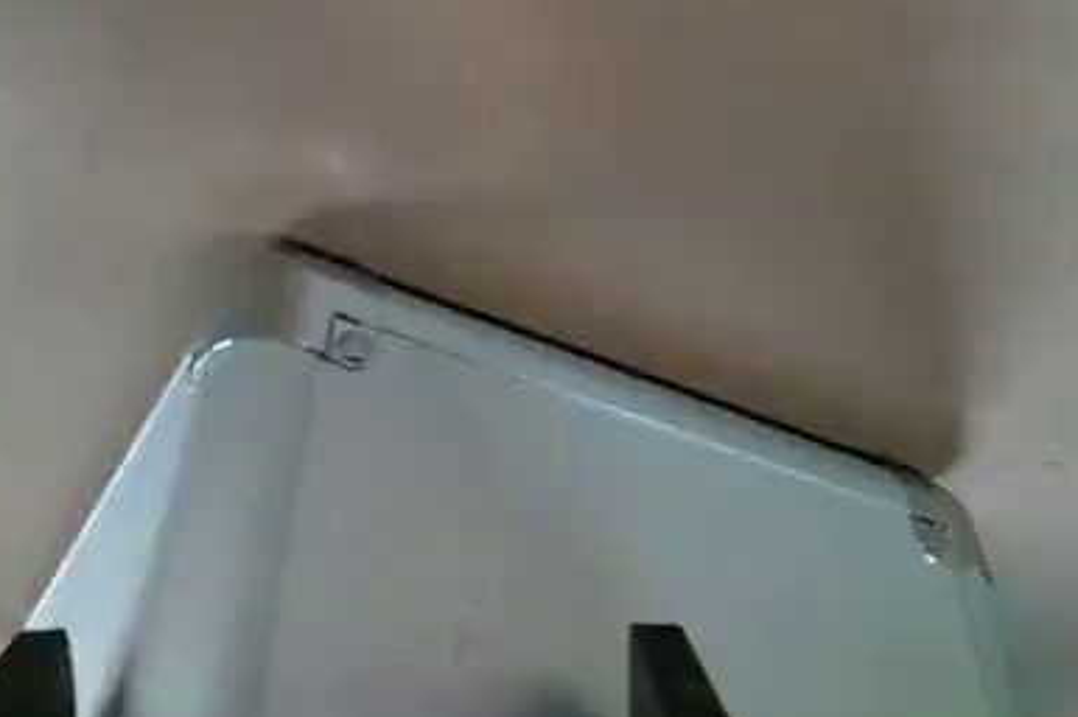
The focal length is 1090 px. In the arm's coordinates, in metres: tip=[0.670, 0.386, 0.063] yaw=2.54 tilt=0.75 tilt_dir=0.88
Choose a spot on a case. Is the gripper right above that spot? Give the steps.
Case: at (583, 572)
Going straight down, the gripper lands at: (399, 317)
Gap right in the image ≈ 0.033 m
Gap up in the image ≈ 0.002 m
Image right, in the arm's axes = (cos(yaw), sin(yaw)) = (cos(2.54), sin(2.54)) = (-0.824, 0.566)
Image up, in the arm's axes = (-sin(yaw), cos(yaw)) = (-0.566, -0.824)
Move = gap right * image right + gap up * image up = 0.033 * (-0.824, 0.566) + 0.002 * (-0.566, -0.824) = (-0.028, 0.017) m
Goal = tip + move = (0.670, 0.386) + (-0.028, 0.017) = (0.642, 0.403) m
Length of the move = sqrt((-0.028)^2 + 0.017^2) = 0.033 m
Lined up (within 0.02 m)? 0.033 >= 0.02, so no
